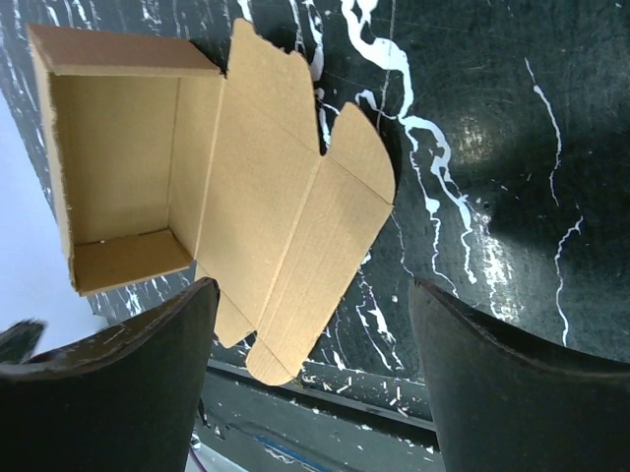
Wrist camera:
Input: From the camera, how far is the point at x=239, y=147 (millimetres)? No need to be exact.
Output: Around 257 mm.
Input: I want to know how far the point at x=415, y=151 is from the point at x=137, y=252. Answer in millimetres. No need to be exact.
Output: Around 267 mm.
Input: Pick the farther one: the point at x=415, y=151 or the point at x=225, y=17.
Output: The point at x=225, y=17.
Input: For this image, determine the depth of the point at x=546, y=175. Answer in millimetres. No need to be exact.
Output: Around 143 mm.
